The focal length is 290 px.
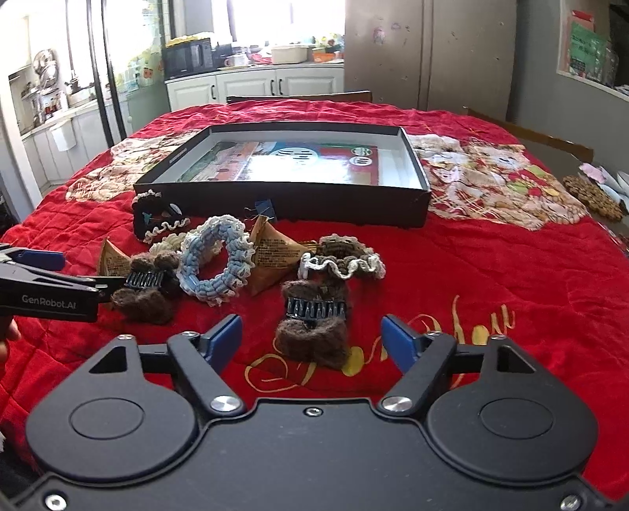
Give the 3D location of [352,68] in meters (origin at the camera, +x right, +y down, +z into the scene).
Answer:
(0.200, -0.907, 1.279)

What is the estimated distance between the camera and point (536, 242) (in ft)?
0.820

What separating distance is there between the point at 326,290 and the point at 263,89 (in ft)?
6.359

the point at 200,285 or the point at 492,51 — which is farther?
the point at 492,51

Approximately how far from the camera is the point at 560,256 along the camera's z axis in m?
0.231

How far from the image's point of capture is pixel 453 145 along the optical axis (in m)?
0.453

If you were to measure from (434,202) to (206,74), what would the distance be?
2.025 meters

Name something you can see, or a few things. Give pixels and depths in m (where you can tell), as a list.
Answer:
- red quilted cloth (491, 275): 0.217 m
- blue-and-white scrunchie (214, 271)
- black box (283, 204): 0.277 m

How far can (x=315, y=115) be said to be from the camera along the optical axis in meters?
0.577

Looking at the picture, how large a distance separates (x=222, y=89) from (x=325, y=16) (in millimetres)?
965

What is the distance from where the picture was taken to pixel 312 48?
67.47 inches

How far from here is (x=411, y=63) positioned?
1191 mm

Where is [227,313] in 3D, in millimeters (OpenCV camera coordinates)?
(-60, 47, 197)

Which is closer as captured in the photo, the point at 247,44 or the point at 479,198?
the point at 479,198

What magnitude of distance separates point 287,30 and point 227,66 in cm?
56.8

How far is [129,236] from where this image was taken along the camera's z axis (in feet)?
0.905

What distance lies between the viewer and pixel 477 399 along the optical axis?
0.170 feet

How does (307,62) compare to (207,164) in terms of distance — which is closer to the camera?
(207,164)
